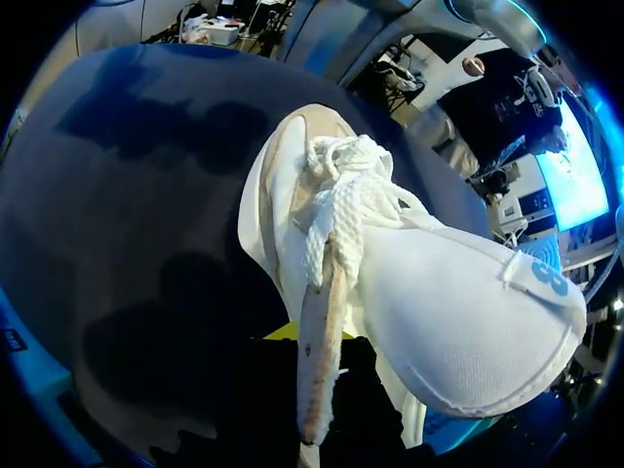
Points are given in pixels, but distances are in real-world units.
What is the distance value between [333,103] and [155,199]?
354 millimetres

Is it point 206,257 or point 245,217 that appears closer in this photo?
point 245,217

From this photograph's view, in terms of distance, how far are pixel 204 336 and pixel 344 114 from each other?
16.67 inches

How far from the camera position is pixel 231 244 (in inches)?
8.36

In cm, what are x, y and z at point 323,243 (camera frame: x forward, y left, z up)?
(7.8, -0.5, -0.2)

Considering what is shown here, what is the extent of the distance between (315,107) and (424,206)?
1.132ft

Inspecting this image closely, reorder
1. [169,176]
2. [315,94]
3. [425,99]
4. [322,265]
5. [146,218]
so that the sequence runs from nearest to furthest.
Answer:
[322,265] → [146,218] → [169,176] → [315,94] → [425,99]

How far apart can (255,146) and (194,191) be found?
10.3cm

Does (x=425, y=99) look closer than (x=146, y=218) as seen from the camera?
No

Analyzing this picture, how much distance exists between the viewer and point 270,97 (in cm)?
28.5

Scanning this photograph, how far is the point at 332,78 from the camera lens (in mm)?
609

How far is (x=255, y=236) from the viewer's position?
0.132 metres

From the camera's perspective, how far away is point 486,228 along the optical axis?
563 millimetres

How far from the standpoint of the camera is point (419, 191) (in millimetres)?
384

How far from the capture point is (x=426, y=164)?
435 mm

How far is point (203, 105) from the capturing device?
23.2 cm

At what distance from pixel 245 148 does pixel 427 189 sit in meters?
0.384

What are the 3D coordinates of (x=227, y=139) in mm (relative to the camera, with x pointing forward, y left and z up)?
(238, 111, 133)

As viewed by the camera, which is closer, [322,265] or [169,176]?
[322,265]

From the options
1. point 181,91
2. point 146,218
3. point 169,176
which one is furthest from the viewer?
point 181,91

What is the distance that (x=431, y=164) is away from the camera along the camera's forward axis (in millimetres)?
449

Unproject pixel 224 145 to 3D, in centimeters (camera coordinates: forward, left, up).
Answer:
(23.4, 11.2, 12.2)

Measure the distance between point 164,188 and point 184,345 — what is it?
17.6 centimetres
